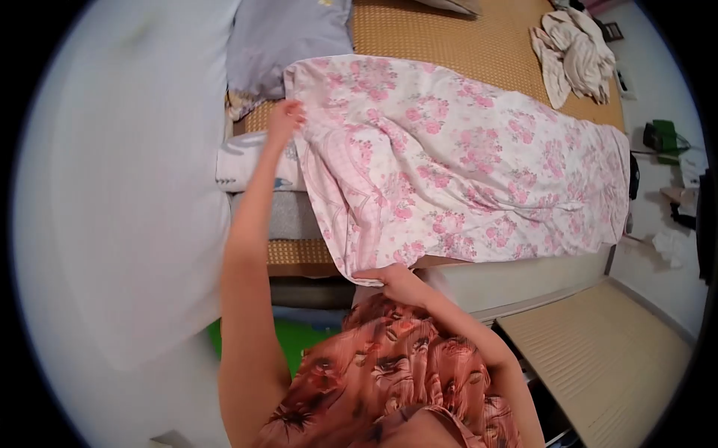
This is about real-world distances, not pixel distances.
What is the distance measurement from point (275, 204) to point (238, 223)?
0.958 ft

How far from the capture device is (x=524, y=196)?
62.0 centimetres

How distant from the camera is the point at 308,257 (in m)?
0.71

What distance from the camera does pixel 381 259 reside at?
0.54 m

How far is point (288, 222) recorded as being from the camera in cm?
59.0

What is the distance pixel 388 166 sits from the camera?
0.55m

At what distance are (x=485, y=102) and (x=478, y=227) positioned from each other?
1.306 feet

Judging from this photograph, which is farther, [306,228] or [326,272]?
[326,272]

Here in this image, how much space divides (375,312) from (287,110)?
0.45 m

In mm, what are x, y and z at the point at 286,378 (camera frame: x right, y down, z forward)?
(-86, 165, 199)

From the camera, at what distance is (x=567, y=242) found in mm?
724

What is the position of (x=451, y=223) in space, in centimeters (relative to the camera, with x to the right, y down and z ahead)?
(25.7, -1.0, 65.6)

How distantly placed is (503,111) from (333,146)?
51.2cm

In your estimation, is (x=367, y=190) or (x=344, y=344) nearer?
(x=344, y=344)

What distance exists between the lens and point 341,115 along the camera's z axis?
566 mm

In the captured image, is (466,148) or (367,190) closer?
(367,190)

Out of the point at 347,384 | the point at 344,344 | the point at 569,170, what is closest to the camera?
the point at 347,384

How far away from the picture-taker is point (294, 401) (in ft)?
0.53

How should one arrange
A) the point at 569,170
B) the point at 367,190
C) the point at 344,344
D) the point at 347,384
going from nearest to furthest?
the point at 347,384, the point at 344,344, the point at 367,190, the point at 569,170

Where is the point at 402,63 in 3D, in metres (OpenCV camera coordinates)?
(0.105, -0.460, 0.521)

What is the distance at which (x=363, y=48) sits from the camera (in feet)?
1.82

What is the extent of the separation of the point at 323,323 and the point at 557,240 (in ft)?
3.10

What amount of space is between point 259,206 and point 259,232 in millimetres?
43
